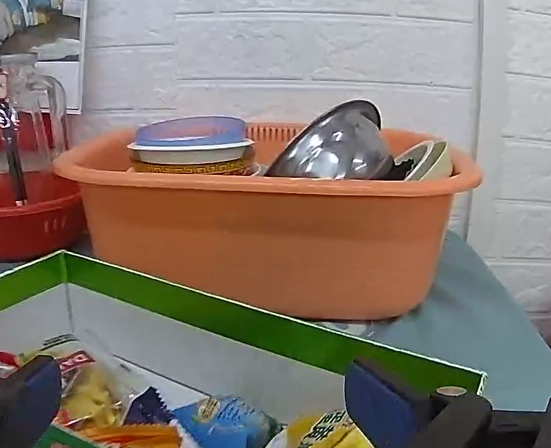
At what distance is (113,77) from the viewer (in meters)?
0.592

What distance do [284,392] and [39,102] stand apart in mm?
415

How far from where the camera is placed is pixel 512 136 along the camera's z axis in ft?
1.951

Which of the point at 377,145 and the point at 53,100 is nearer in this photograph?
the point at 377,145

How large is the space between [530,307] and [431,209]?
1.289ft

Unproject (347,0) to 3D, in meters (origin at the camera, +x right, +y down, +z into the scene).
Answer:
(0.083, -0.242, 0.558)

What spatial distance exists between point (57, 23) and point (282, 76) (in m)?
0.259

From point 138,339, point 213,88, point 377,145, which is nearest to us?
point 138,339

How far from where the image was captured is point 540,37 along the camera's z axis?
1.824 feet

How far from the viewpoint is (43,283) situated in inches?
13.28

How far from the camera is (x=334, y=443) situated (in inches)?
7.75

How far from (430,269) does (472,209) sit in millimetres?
253

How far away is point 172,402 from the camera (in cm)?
30.4

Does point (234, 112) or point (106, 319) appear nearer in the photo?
point (106, 319)

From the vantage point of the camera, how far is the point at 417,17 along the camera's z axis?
1.838ft

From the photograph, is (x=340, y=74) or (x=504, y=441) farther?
(x=340, y=74)

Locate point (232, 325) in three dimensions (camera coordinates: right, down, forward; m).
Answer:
(-0.023, 0.055, 0.291)

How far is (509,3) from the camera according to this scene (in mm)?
545

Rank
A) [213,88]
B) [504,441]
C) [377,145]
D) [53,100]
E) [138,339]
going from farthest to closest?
[213,88]
[53,100]
[377,145]
[138,339]
[504,441]

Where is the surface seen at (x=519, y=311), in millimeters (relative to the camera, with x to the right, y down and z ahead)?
(206, 72, 423)

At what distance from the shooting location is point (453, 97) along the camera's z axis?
0.585 m

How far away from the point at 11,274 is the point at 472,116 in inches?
19.87

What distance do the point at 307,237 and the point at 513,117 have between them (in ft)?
1.200
